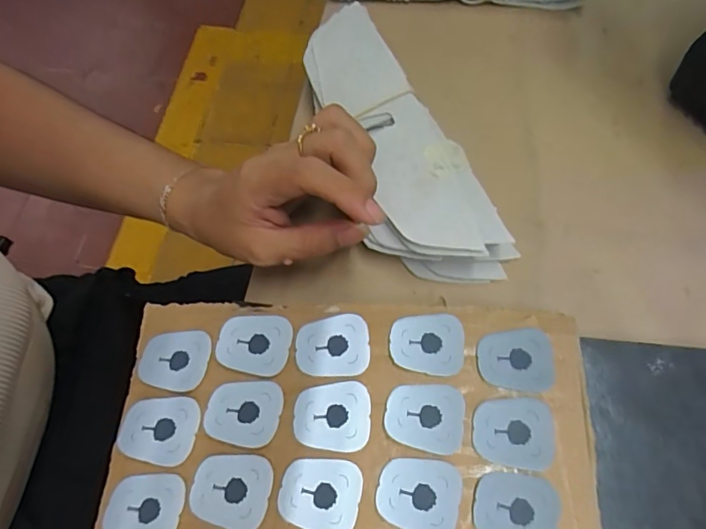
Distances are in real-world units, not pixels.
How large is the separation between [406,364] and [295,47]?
1278 mm

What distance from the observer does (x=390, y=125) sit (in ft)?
1.014

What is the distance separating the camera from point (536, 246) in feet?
0.982

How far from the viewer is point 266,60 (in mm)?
1380

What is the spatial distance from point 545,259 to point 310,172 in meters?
0.160

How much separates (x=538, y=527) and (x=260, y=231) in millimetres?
202

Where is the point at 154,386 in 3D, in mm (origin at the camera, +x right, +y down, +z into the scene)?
(-106, 66, 263)

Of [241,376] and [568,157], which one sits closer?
[241,376]

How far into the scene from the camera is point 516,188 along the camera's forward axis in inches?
12.63

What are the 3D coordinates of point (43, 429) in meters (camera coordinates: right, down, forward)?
(-0.205, 0.111, 0.331)

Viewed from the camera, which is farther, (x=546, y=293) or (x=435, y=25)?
(x=435, y=25)

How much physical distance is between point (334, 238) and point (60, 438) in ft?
0.777

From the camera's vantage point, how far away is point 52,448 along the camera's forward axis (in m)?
0.328

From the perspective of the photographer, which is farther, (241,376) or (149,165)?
(149,165)

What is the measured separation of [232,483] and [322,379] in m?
0.066

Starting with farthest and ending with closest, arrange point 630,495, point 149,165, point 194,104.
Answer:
point 194,104 → point 149,165 → point 630,495

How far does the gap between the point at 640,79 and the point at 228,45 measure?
1.292 m

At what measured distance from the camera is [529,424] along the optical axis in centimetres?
23.0

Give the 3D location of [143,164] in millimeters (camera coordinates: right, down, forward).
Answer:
(-131, -63, 317)

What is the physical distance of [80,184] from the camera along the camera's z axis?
32.9cm

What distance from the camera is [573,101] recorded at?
0.338 meters

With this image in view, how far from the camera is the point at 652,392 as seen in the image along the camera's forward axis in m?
0.234

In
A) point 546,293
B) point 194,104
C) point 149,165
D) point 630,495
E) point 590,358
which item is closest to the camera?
point 630,495
